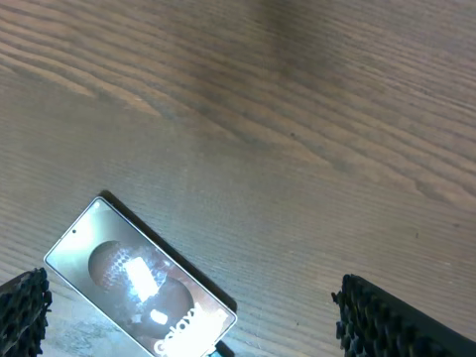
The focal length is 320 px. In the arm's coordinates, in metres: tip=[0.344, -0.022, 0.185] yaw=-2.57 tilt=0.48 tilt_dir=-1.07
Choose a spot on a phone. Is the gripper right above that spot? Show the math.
Phone: at (106, 258)
Going straight down, the gripper lands at: (192, 220)
Offset right in the picture ≈ -0.074 m
Offset up in the picture ≈ -0.031 m
Picture right, in the arm's axes = (cos(yaw), sin(yaw)) = (cos(-2.57), sin(-2.57)) = (-0.841, -0.541)
Picture up, in the arm's axes = (-sin(yaw), cos(yaw)) = (0.541, -0.841)
Move = offset right * picture right + offset up * picture up = -0.074 * (-0.841, -0.541) + (-0.031) * (0.541, -0.841) = (0.045, 0.066) m
Target = tip + move = (0.344, -0.022) + (0.045, 0.066) = (0.389, 0.044) m
Distance to move = sqrt(0.045^2 + 0.066^2) = 0.080 m
Lined up (within 0.02 m)? 0.080 >= 0.02, so no
